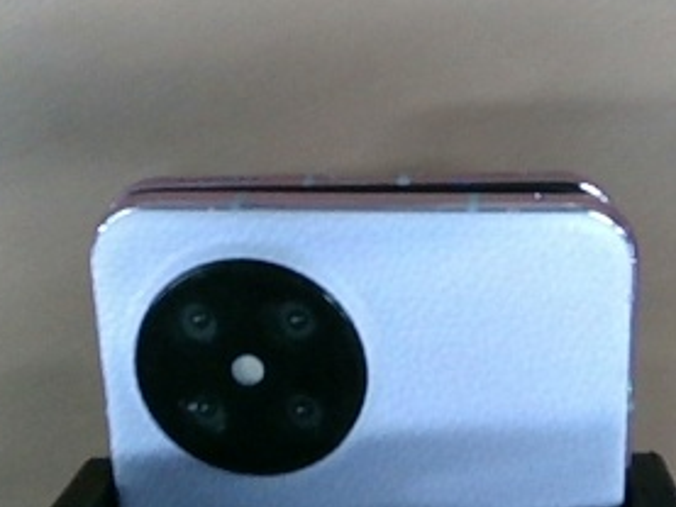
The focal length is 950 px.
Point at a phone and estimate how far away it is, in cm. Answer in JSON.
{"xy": [364, 391], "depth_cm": 12.6}
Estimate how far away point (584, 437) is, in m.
0.129
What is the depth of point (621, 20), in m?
0.187
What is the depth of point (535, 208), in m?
0.122
